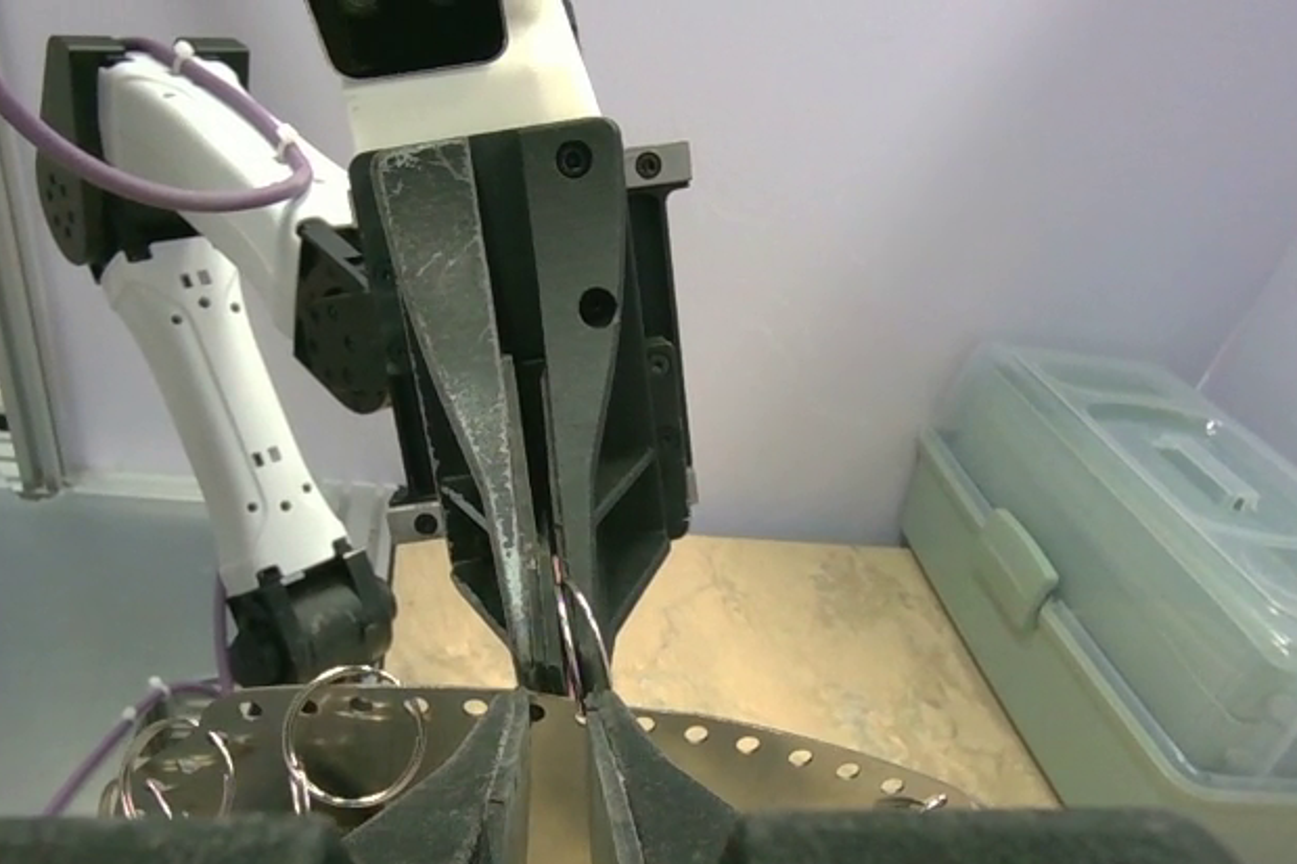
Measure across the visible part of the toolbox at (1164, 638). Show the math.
True span ≈ 29.0 cm
Endpoints: (1054, 783), (1293, 469)
Span in the image = √((1293 − 1054)² + (783 − 469)²) = 395 px
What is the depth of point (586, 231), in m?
0.189
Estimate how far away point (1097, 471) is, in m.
0.647
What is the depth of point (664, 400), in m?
0.219
